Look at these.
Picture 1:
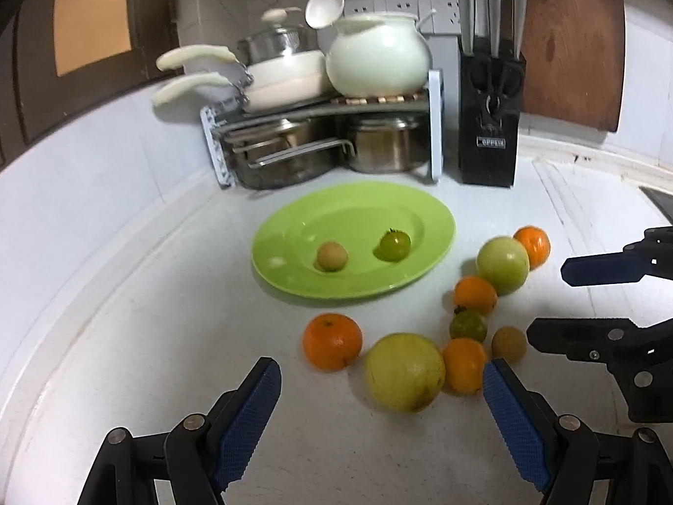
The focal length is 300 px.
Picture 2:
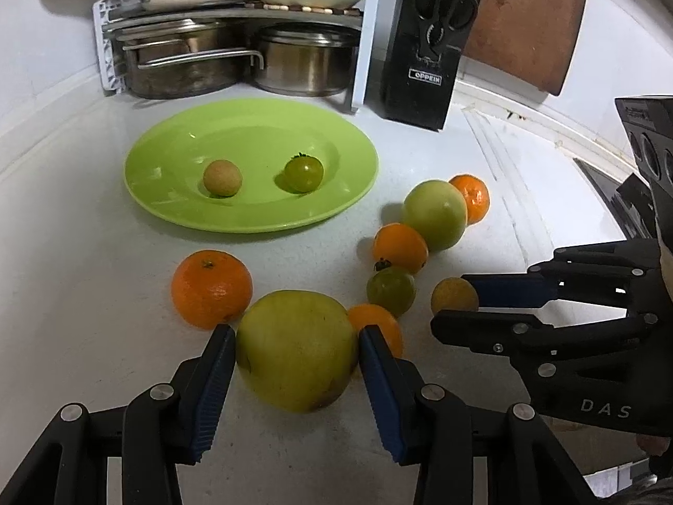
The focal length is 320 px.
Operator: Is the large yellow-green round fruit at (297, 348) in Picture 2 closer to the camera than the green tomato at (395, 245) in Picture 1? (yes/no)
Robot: Yes.
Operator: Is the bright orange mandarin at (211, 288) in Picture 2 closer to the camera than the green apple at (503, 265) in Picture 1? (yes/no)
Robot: Yes.
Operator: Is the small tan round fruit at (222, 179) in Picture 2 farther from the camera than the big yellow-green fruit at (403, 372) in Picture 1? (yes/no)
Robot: Yes.
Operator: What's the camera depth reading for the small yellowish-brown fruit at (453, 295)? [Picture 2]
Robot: 15.2 cm.
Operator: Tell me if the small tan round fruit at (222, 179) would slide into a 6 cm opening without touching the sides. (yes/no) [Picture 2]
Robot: Yes.
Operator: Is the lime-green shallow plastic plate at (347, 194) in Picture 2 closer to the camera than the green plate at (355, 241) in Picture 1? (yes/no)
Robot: Yes.
